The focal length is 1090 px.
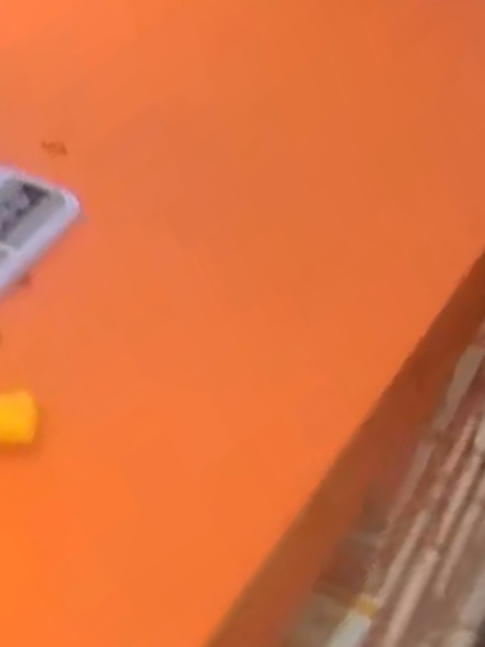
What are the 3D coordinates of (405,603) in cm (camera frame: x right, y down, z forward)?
(13.3, 22.6, 85.9)

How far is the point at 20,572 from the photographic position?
0.536m

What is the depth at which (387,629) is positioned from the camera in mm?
816

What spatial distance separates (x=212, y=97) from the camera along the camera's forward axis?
796 millimetres

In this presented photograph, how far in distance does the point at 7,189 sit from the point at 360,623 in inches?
15.10

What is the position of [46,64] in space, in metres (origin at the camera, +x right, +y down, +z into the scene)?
(-0.149, -0.193, 0.875)

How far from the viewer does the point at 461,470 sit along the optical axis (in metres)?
0.913

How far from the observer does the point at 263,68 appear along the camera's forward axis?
0.780 m

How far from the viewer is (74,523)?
0.553 metres

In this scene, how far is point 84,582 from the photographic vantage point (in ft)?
1.799

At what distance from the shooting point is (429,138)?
67.2 cm

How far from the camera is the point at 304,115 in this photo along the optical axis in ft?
2.449

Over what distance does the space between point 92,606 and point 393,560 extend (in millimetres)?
319

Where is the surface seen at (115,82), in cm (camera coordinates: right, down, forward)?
(-9.3, -17.3, 84.5)
